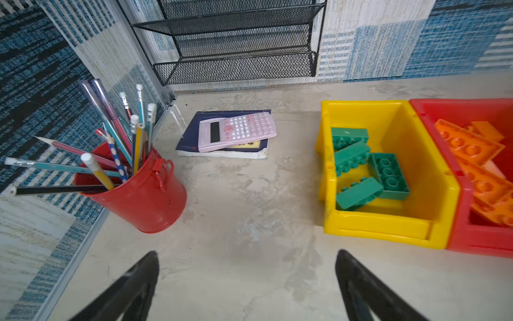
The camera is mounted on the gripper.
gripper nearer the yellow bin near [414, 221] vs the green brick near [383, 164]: the yellow bin
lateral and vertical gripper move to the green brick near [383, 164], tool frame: right: 208 mm / down: 44 mm
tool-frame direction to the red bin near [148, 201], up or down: down
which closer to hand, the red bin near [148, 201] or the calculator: the red bin
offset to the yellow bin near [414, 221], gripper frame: right: 183 mm / down: 59 mm / forward: 79 mm
